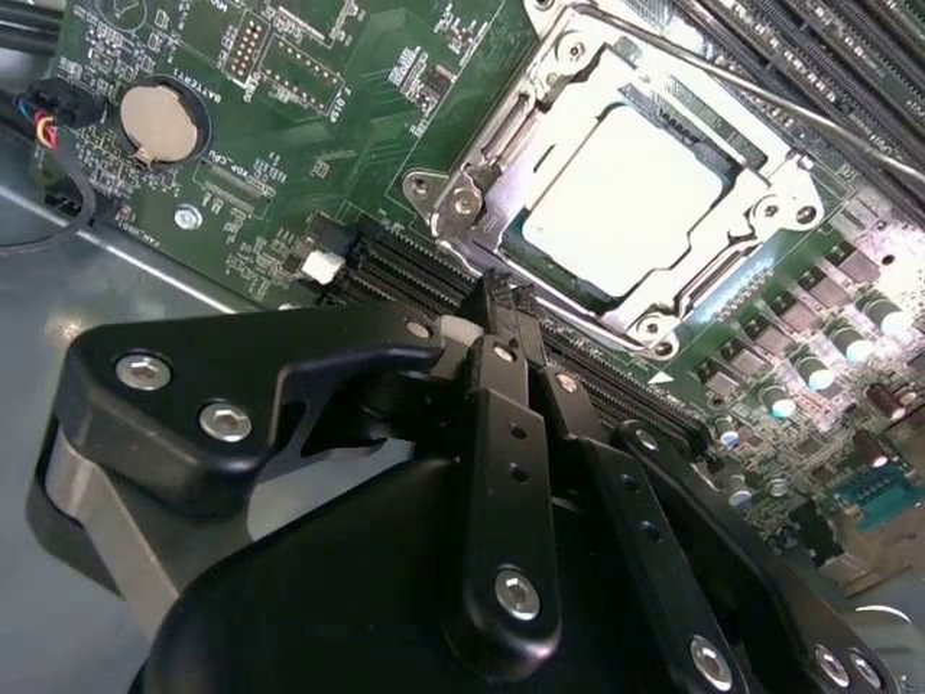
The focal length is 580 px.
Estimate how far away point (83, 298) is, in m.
0.150
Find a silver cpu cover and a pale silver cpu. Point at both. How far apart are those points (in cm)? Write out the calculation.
Silver cpu cover: pixel (775, 187), depth ≈ 15.4 cm
Pale silver cpu: pixel (636, 187), depth ≈ 15.0 cm
Offset in the image plane ≈ 3.9 cm
Depth offset = 15.4 - 15.0 = 0.4 cm
Total distance = √(offset in the image plane² + depth offset²) = √(3.9² + 0.4²) = 3.9 cm
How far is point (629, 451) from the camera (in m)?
0.112
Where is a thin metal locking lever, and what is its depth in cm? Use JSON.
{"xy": [766, 94], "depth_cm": 14.2}
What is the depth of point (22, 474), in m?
0.251
